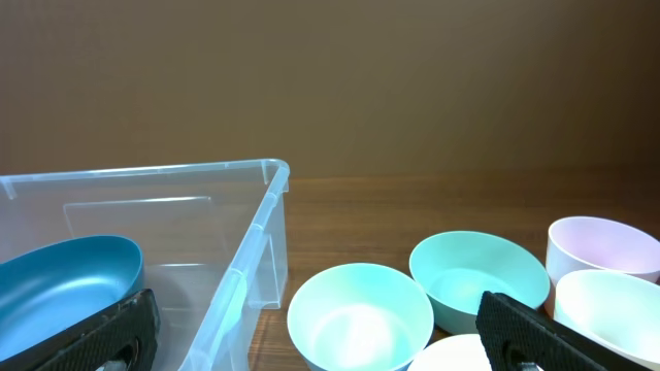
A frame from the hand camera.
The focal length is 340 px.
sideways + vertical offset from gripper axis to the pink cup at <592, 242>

The alignment correction needed for the pink cup at <592, 242> in the gripper's frame is 9.6 inches right and 4.1 inches down.

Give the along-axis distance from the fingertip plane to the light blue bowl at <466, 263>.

8.9 inches.

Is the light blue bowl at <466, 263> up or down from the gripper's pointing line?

In the tool frame, pointing straight at the light blue bowl at <466, 263> requires the gripper to move down.

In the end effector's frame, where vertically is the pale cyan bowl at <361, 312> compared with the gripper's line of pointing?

The pale cyan bowl at <361, 312> is 7.1 inches down.

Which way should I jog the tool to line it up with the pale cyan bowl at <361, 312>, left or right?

I'm going with right.

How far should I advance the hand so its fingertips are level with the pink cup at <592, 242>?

Around 7.3 inches forward.

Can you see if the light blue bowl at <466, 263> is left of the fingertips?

No

